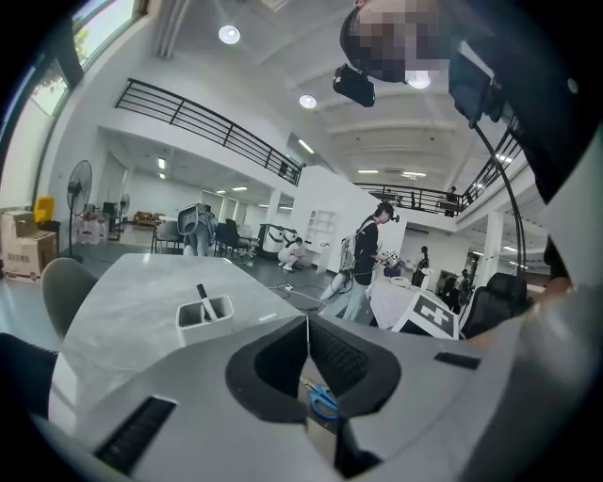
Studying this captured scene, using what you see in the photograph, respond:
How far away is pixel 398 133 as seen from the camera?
161.12 inches

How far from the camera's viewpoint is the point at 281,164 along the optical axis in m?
4.650

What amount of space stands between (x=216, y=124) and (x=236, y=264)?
364.8 cm

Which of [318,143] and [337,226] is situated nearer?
[337,226]

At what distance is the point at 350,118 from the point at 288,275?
611.9 centimetres

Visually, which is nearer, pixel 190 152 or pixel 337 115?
pixel 190 152

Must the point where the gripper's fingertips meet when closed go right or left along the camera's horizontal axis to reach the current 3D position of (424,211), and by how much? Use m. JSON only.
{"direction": "right", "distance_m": 4.064}

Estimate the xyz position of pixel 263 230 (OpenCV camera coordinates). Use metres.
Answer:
(-1.181, -0.373, 4.124)

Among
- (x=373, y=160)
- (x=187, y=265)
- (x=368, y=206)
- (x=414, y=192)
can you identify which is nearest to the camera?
(x=187, y=265)

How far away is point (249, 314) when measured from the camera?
413mm

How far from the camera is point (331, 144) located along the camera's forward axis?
5918 millimetres

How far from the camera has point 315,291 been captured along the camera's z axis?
260.2 cm

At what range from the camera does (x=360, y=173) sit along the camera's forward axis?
7812 millimetres

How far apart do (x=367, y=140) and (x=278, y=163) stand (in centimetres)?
417.8

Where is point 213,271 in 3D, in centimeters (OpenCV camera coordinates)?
(-46.9, 15.2, 66.4)

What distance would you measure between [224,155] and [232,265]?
11.792ft

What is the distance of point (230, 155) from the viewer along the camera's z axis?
312.7 cm

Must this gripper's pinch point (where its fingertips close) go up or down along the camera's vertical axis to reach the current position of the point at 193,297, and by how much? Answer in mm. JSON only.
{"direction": "down", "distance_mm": 137}

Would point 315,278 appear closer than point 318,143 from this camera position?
Yes

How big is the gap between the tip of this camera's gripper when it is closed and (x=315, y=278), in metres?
3.372

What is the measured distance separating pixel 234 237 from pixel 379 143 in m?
6.830

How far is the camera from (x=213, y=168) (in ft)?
11.580

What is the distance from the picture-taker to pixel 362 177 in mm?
7783

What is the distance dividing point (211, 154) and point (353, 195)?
156.18 inches

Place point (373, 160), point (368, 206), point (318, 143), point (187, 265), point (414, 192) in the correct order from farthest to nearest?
point (373, 160) > point (318, 143) > point (414, 192) > point (368, 206) > point (187, 265)

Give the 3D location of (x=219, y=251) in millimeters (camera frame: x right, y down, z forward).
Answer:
(-2310, 254, 3572)

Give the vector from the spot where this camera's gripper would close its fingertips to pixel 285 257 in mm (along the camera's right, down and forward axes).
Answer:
(-433, 319, 3397)
